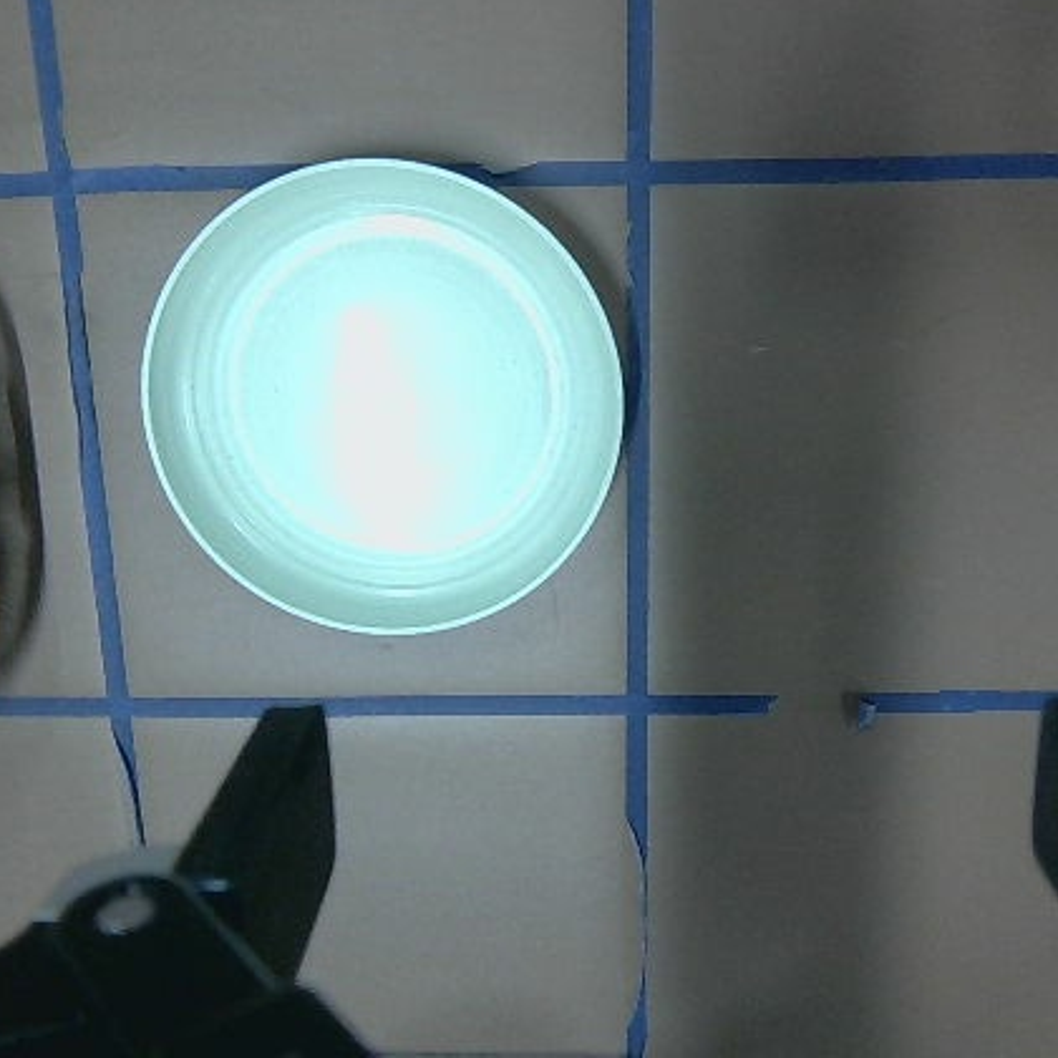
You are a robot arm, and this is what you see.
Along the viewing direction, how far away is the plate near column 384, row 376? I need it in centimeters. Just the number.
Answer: 49.3
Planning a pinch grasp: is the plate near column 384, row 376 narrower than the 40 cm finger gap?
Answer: yes
